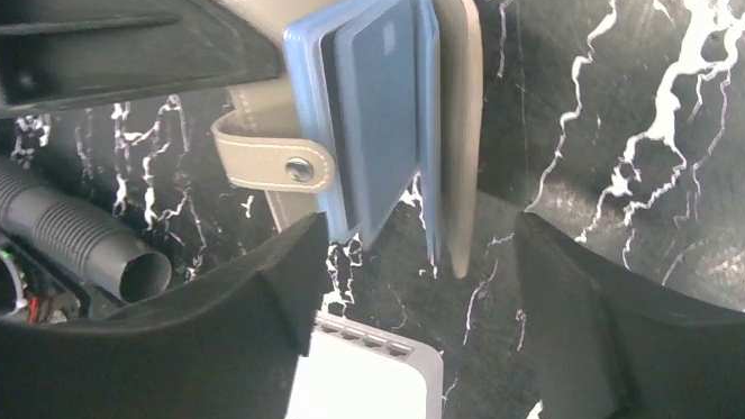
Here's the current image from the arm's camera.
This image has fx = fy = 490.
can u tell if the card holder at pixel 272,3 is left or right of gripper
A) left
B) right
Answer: A
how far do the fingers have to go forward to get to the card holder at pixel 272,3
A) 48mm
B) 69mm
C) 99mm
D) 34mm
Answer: B
